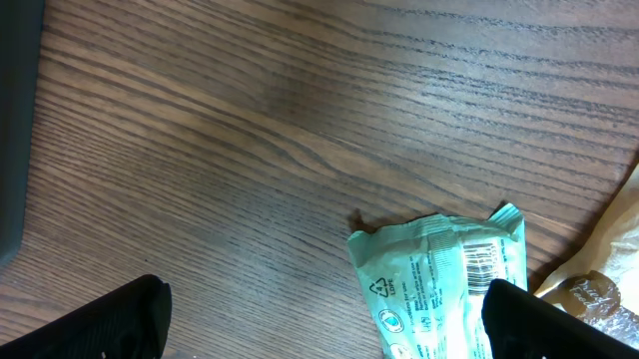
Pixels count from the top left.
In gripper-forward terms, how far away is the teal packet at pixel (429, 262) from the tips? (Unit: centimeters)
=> approx. 4.4 cm
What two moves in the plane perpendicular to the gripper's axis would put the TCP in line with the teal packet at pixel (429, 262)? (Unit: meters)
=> 0.050 m to the right, then 0.026 m down
